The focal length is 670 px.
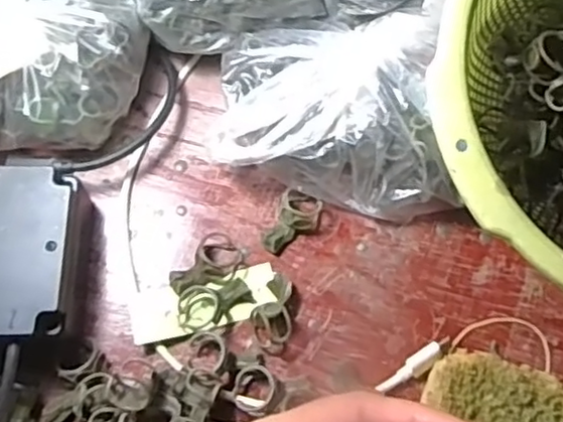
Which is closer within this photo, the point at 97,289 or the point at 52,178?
the point at 52,178

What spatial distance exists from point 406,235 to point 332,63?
0.102m

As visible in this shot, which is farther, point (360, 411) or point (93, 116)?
point (93, 116)

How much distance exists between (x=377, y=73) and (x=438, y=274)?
113mm

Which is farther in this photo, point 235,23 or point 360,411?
point 235,23

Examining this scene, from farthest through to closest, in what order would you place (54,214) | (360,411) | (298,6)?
(298,6), (54,214), (360,411)

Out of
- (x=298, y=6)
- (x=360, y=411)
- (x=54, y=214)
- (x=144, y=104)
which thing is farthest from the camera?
(x=144, y=104)

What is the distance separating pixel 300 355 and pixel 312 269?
0.044 m

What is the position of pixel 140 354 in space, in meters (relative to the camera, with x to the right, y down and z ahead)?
(-0.070, 0.071, 0.345)

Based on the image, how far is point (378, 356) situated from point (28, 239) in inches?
7.05

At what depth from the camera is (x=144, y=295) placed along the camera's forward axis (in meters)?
0.352

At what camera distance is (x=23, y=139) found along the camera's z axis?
13.78 inches

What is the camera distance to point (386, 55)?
0.327 m

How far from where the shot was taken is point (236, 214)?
36.9cm

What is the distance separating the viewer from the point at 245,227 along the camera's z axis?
0.367 metres

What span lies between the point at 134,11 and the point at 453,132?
0.189 m

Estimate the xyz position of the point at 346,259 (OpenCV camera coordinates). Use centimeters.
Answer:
(3.5, 2.6, 36.4)

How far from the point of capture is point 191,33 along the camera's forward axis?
1.150 feet

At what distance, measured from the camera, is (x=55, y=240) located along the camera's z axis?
311mm

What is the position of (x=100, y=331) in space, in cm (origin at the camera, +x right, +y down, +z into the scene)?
(-9.1, 6.0, 34.7)

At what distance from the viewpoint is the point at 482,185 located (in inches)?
9.68

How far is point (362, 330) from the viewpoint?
0.348 metres

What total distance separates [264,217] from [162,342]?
0.084 m
